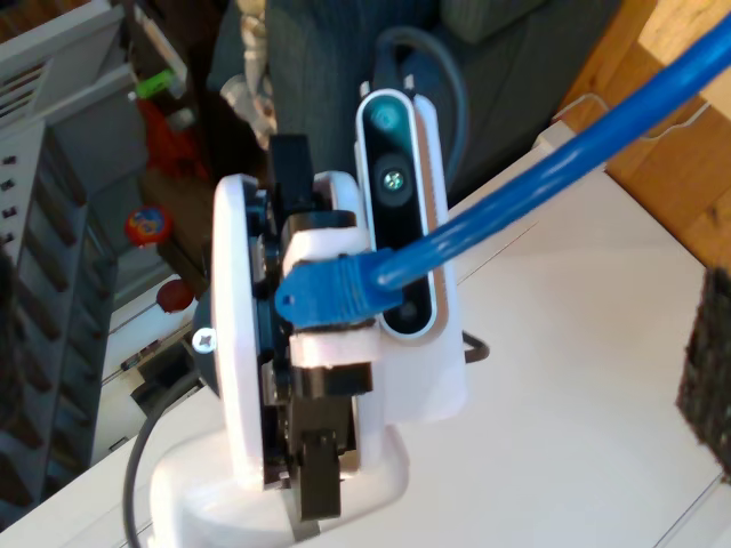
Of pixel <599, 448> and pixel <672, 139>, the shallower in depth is pixel <599, 448>.
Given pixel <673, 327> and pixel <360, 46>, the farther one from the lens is pixel <673, 327>.
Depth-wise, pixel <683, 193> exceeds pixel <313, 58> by 0.93 m.
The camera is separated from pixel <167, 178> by 4.03 m.
